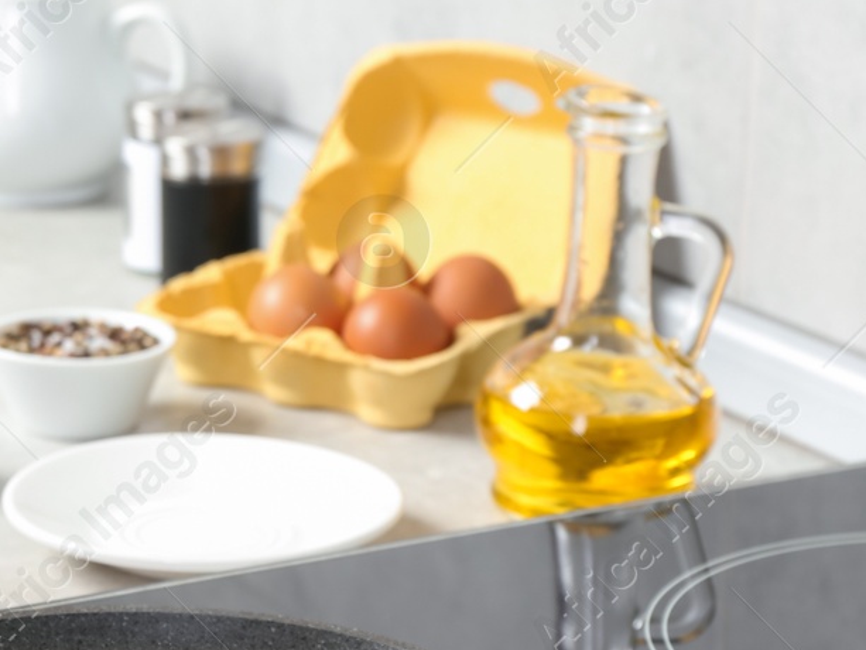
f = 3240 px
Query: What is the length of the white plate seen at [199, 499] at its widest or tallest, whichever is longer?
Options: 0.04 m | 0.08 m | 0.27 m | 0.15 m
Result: 0.15 m
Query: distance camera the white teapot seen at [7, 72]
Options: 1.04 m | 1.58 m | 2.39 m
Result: 1.58 m
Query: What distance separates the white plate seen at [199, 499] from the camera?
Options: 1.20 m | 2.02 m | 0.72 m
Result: 1.20 m
